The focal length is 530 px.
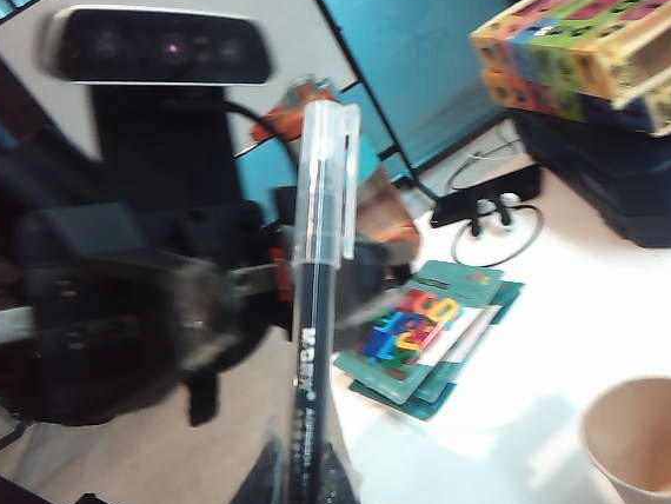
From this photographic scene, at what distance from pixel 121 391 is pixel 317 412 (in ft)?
0.258

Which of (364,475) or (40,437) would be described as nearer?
(364,475)

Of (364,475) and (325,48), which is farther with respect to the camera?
(325,48)

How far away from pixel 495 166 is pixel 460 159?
0.326 metres

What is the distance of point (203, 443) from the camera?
6.647 feet

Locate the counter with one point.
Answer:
[626, 305]

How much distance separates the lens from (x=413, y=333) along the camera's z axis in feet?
1.806

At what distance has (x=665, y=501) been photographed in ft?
0.854

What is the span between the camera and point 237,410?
208.1 centimetres

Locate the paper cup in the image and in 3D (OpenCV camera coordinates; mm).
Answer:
[657, 453], at (197, 123, 324)

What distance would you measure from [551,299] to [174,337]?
1.598 feet

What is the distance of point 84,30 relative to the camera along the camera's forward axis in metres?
0.170

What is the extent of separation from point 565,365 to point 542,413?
0.052 meters

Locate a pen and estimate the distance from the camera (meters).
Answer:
(316, 305), 0.101 meters

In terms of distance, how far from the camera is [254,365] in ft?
7.558

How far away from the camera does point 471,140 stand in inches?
116.37

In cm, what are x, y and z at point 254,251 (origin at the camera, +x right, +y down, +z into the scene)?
(-3.1, 0.0, 20.8)

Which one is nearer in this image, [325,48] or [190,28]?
[190,28]

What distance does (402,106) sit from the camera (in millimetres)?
2774

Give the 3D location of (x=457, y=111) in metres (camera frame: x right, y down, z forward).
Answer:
(0.662, -0.764, 2.882)
